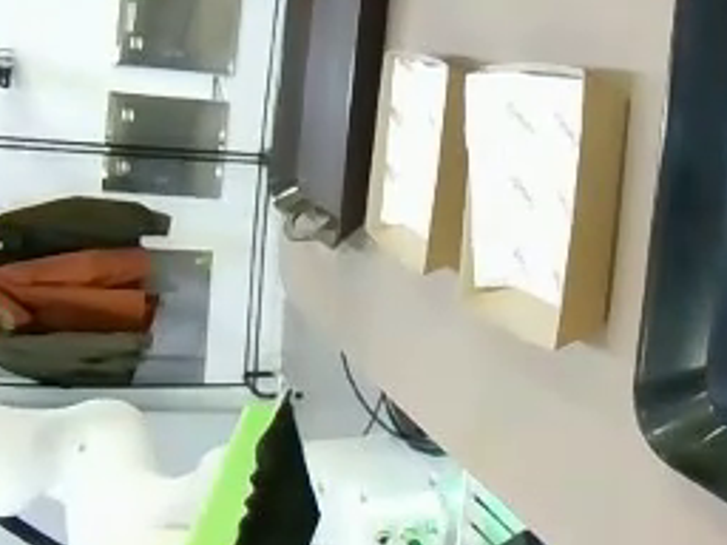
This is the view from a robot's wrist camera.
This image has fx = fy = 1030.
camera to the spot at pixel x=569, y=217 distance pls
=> Around 0.56m
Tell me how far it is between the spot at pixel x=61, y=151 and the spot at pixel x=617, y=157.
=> Around 3.88m
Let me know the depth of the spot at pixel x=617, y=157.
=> Around 0.51m
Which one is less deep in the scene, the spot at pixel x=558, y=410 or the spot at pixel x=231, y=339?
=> The spot at pixel x=558, y=410
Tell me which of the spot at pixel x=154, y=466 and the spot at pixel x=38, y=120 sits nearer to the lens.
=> The spot at pixel x=154, y=466
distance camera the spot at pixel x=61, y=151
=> Around 4.11m
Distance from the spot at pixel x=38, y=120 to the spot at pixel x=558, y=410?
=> Around 3.84m
